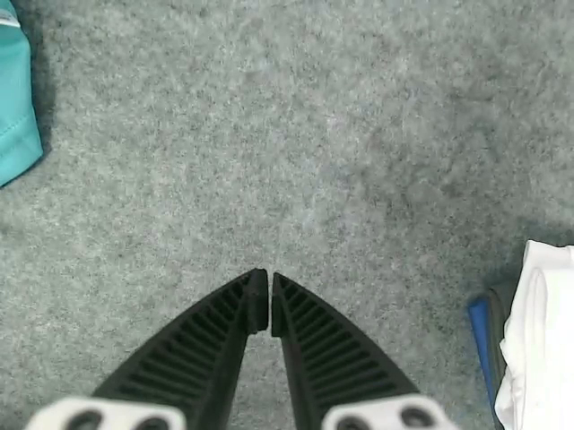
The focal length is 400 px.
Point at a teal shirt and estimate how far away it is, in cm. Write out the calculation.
Location: (21, 147)
Endpoints: (21, 30), (21, 173)
Span in the image = 173 − 30 = 143 px
Physical span ≈ 6.5 cm
Distance from the camera = focal length × physical span / span in the image = 400 × 6.5 / 143 = 18.2 cm
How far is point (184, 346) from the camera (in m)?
0.096
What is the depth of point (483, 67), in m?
0.213
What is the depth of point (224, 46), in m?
0.198
